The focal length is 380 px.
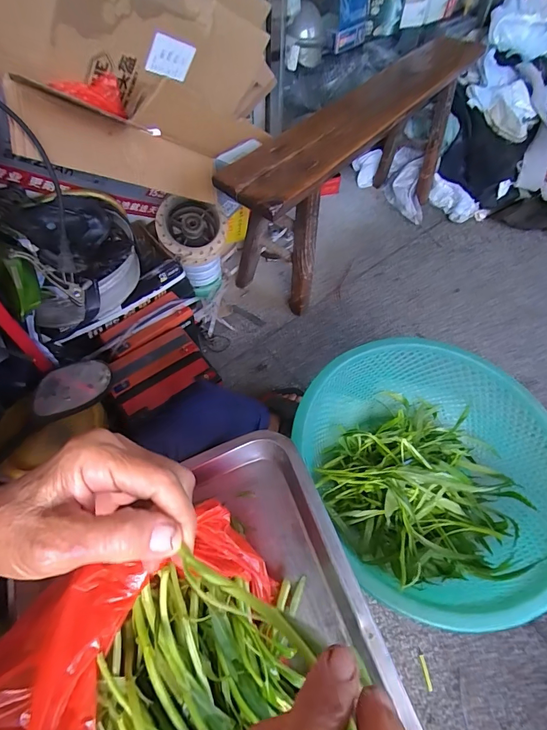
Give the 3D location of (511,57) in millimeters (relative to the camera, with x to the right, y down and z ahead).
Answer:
(723, -936, 1137)

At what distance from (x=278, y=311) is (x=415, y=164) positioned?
711mm

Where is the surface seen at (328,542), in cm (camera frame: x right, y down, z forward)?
(4.2, 13.9, 30.2)

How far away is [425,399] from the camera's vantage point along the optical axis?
2.134 feet

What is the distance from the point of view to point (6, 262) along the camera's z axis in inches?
21.91

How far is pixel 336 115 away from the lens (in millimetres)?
804

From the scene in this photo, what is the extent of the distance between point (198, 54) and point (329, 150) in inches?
11.28

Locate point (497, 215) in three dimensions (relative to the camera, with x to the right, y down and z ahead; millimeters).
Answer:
(728, -488, 1234)

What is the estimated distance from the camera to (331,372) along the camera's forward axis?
54.3cm

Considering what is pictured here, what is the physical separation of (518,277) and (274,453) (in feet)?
3.587

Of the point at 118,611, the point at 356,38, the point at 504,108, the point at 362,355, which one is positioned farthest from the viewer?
the point at 504,108

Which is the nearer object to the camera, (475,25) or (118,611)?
(118,611)

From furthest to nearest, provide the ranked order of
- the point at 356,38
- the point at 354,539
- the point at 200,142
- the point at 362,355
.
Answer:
the point at 356,38 → the point at 200,142 → the point at 362,355 → the point at 354,539

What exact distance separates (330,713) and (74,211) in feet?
2.382

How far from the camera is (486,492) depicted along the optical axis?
1.837 ft

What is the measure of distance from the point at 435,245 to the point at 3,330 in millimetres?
1147

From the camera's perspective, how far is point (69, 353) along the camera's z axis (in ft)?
2.420

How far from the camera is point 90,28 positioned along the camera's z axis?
0.510 metres

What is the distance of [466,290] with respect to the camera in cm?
107.3

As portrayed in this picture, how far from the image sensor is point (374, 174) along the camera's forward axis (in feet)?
4.374

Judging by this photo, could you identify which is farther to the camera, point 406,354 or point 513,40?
point 513,40

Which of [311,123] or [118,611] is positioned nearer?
[118,611]

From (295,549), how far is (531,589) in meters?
0.283
